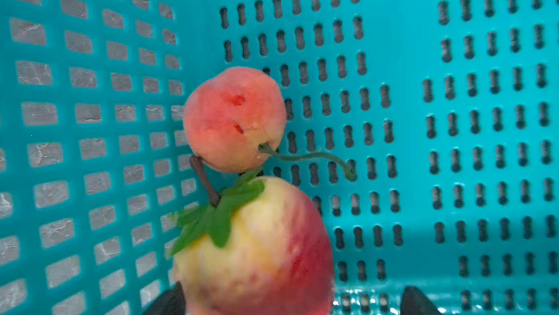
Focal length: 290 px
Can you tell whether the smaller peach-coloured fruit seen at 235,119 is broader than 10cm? Nope
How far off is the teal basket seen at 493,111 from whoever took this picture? 12.7cm
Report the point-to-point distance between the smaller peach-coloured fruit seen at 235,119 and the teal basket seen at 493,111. 11.1cm
